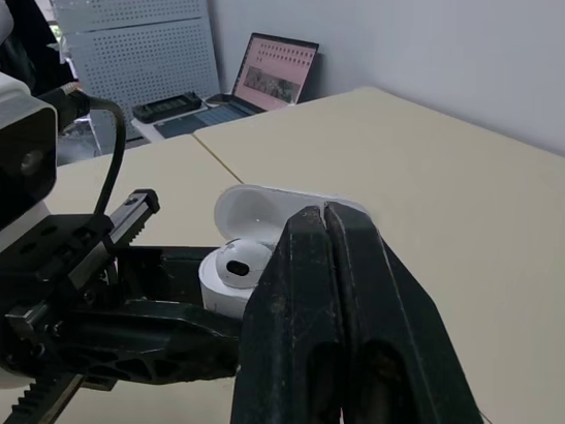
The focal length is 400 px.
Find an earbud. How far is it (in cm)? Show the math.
Pixel: (243, 259)
Edge pixels: (228, 285), (251, 240)
Apparent size = sqrt((251 - 228)**2 + (285 - 240)**2) = 51 px
Physical size ~ 1.6 cm
Distance = focal length * physical size / apparent size = 400 * 1.6 / 51 = 12.5 cm
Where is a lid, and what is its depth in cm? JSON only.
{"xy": [254, 212], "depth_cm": 12.2}
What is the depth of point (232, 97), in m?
1.104
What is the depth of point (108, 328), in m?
0.119
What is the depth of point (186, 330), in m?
0.112
